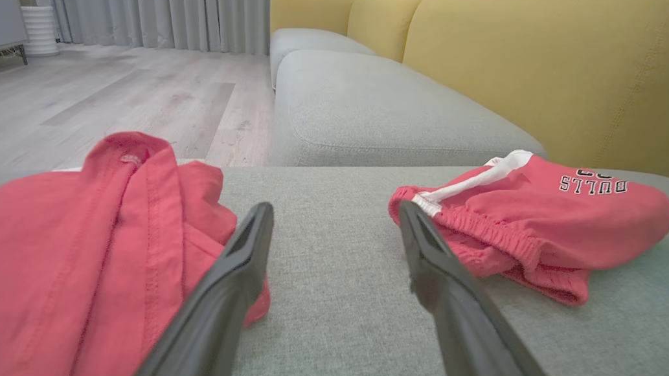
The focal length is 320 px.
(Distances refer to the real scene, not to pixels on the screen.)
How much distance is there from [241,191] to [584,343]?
0.914 ft

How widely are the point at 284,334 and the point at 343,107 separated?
0.539 m

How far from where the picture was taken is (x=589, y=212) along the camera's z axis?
228mm

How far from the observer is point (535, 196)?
24.3 cm

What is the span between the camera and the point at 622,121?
596mm

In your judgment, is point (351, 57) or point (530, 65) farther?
point (351, 57)

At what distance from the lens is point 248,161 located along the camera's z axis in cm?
116.0

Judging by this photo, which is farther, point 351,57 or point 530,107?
point 351,57

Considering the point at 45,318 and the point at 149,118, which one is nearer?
the point at 45,318

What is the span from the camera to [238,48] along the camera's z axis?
10.626 feet

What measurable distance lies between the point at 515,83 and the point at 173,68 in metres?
2.387

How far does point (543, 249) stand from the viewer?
197 mm

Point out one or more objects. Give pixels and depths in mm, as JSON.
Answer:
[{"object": "shorts", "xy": [534, 217], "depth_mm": 219}, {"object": "shirt", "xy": [68, 262], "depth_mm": 127}]

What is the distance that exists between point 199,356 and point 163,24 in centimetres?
371.5

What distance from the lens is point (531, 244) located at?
194mm

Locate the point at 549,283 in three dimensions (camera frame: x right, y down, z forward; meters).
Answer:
(0.141, 0.063, 0.204)

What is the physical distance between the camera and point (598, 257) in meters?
0.217

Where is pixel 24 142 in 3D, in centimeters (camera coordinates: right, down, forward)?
(-114.7, -16.8, 112.6)
